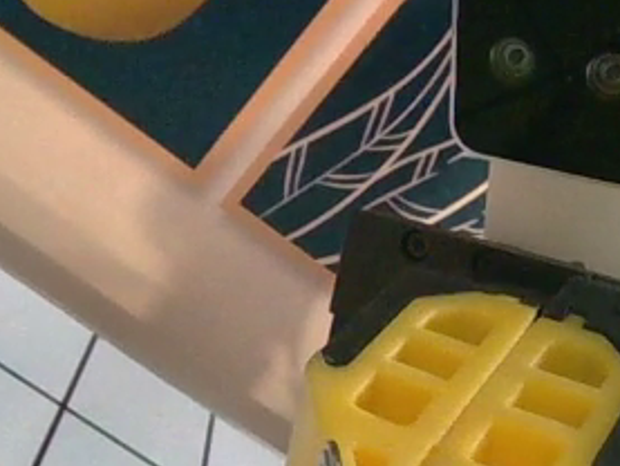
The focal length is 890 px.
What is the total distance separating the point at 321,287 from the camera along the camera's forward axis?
0.704m

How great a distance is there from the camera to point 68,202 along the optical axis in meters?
0.671

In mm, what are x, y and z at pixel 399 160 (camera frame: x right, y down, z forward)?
(68, -55, 669)

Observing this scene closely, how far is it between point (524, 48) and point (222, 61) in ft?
1.633

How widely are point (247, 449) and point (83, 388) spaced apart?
0.444 feet

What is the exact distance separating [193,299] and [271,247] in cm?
7.5

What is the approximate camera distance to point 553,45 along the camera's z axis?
15.8 centimetres

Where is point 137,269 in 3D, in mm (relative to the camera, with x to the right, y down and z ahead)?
(-134, 28, 692)

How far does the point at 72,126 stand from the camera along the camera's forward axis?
652 millimetres

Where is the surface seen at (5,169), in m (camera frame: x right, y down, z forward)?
(-0.226, -0.048, 0.660)

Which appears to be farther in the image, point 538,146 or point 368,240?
point 368,240

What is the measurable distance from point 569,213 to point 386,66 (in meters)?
0.480

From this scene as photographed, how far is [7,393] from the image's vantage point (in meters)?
0.503

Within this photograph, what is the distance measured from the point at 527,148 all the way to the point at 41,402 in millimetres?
415

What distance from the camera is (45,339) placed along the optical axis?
1.865ft

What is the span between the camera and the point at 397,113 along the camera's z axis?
656mm

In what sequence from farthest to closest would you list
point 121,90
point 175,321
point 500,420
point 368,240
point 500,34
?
point 175,321
point 121,90
point 368,240
point 500,34
point 500,420

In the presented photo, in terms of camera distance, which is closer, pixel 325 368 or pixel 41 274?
pixel 325 368

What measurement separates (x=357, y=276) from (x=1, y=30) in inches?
20.31

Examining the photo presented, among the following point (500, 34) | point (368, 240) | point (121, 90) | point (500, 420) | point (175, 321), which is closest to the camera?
point (500, 420)

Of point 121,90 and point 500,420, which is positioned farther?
point 121,90

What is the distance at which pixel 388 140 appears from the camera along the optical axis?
663 mm

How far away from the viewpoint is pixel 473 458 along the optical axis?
0.122 meters
